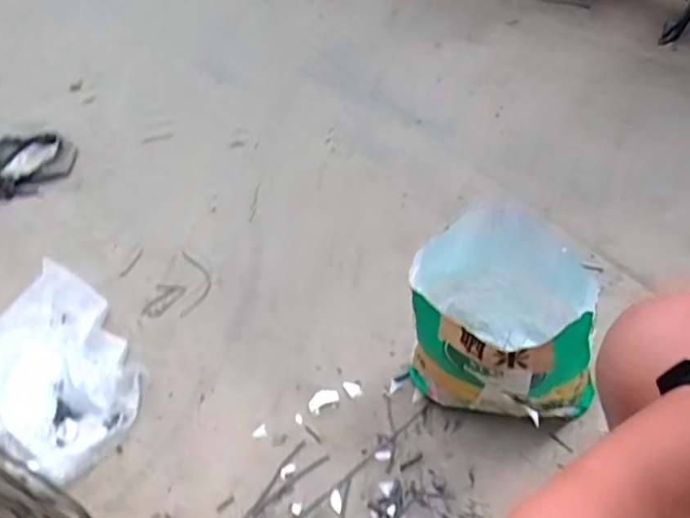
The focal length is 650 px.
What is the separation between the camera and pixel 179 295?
4.111 feet

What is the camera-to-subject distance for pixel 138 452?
99.6 cm

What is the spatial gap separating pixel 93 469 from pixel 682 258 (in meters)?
1.089

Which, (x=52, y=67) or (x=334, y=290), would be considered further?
(x=52, y=67)

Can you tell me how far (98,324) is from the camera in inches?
47.56

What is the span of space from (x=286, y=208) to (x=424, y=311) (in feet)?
2.039

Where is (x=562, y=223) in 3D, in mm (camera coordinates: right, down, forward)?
(411, -67, 1196)

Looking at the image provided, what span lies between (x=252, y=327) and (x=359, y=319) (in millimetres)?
205

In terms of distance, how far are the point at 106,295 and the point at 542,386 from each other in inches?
34.36

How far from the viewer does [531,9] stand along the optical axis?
2.007 meters

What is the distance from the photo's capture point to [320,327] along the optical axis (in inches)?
43.66

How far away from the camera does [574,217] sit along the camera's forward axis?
1.170 m

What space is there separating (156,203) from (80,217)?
0.197 m

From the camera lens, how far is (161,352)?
1.169 m

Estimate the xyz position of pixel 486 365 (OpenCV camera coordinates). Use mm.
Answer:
(167, 126, 756)

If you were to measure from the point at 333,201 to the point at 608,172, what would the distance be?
23.57 inches

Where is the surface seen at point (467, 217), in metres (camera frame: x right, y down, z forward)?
(0.166, -0.056, 0.864)

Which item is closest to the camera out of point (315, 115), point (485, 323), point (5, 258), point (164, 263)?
point (485, 323)

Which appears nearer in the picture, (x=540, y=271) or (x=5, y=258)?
(x=540, y=271)

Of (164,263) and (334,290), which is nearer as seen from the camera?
(334,290)

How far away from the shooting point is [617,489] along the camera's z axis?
0.874 ft

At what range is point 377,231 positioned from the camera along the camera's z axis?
1276 millimetres

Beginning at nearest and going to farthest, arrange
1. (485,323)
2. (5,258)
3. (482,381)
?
(482,381), (485,323), (5,258)
